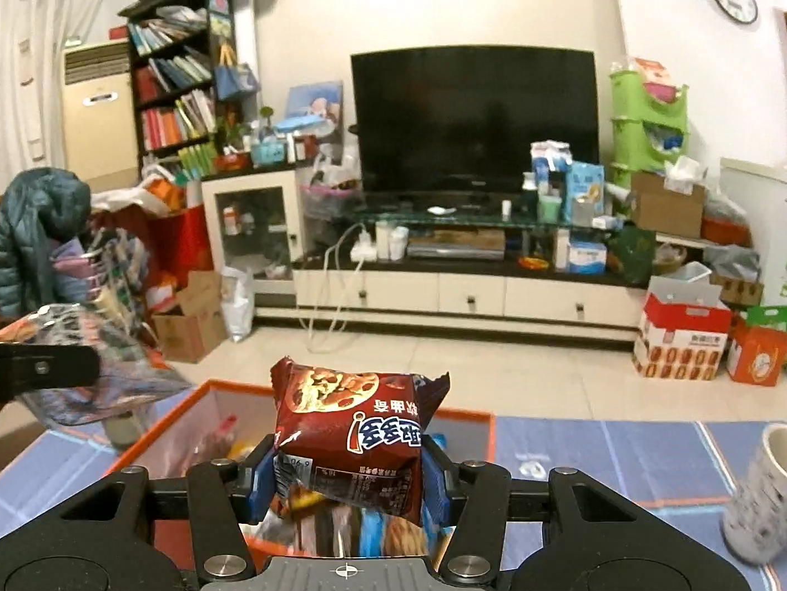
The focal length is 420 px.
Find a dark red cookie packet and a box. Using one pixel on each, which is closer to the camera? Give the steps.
Dark red cookie packet: at (347, 432), depth ~ 12.7 cm
Box: at (683, 324), depth ~ 106.8 cm
Compare the depths: 12.7 < 106.8
Closer: dark red cookie packet
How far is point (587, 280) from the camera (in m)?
1.278
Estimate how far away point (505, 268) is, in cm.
140.3
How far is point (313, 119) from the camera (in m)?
1.792
